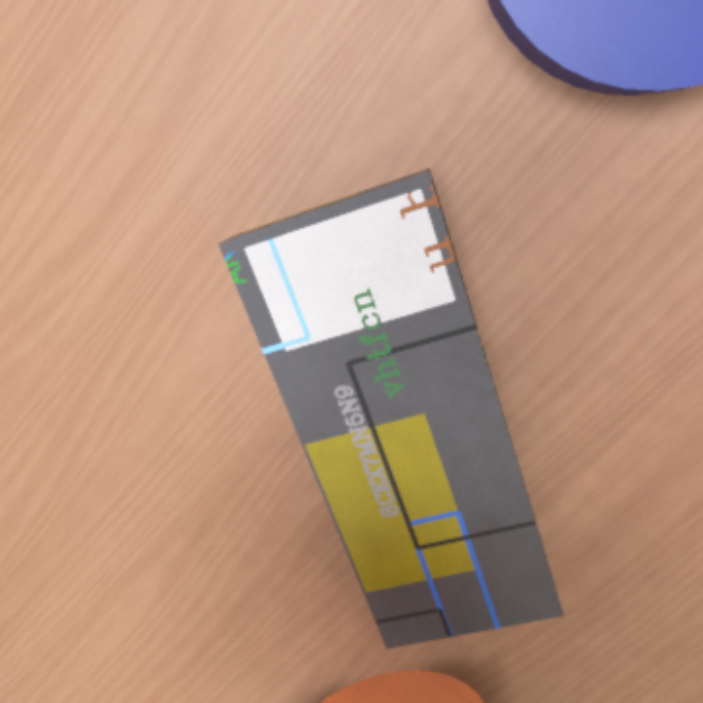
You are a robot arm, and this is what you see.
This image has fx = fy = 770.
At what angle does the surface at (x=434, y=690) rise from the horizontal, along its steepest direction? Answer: Approx. 90 degrees
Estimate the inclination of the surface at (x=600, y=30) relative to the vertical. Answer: Approx. 90 degrees
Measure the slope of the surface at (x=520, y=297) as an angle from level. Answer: Approx. 0 degrees
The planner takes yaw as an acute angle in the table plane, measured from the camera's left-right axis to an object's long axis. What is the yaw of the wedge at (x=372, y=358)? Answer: Approx. 72 degrees
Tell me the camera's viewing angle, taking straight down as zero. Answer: Approx. 17 degrees
